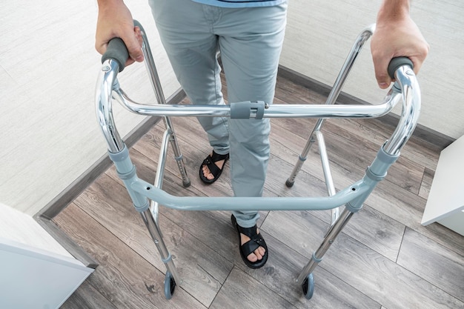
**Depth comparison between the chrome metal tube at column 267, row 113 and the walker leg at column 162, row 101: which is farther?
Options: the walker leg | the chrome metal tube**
the walker leg

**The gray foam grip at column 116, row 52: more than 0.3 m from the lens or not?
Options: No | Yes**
Yes

